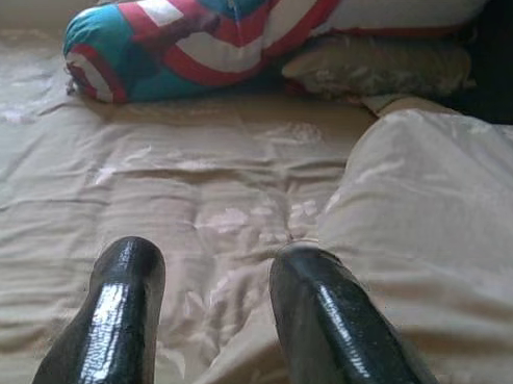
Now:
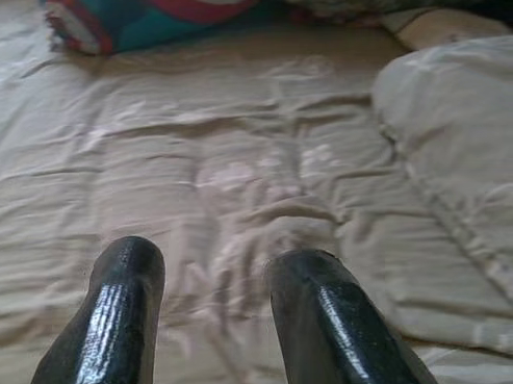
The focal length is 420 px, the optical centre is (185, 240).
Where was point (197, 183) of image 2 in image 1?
[195, 224]
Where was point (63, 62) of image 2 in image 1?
[79, 106]
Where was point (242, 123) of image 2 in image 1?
[240, 175]
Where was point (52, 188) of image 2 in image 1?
[62, 216]
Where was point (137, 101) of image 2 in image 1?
[145, 146]
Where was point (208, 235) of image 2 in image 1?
[205, 270]
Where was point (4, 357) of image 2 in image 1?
[10, 362]
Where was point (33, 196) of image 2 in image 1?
[44, 220]
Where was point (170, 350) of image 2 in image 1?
[167, 368]
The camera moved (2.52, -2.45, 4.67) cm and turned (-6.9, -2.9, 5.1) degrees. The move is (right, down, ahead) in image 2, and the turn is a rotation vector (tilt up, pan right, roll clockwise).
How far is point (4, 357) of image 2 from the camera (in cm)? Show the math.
Same point in image 1: (10, 362)
Lens distortion: small
Corrected for the turn = (10, 362) rotated by (6.9, 2.9, -5.1) degrees = (48, 320)
Shift in x = 48 - 4 = 44 px
Pixels from centre = 48 - 185 = -137 px
Depth = (focal length · move right - pixels from centre · move ahead) / shift = (420 · 2.52 - (-137) · 4.67) / 44 = (1058.4 - (-639.79)) / 44 = 1698.19 / 44 = 38.6 cm
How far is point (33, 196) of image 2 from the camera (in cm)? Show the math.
Same point in image 1: (44, 220)
Lens distortion: small
Corrected for the turn = (44, 220) rotated by (6.9, 2.9, -5.1) degrees = (62, 181)
Shift in x = 62 - 33 = 29 px
Pixels from centre = 62 - 185 = -123 px
Depth = (focal length · move right - pixels from centre · move ahead) / shift = (420 · 2.52 - (-123) · 4.67) / 29 = (1058.4 - (-574.41)) / 29 = 1632.81 / 29 = 56.3 cm
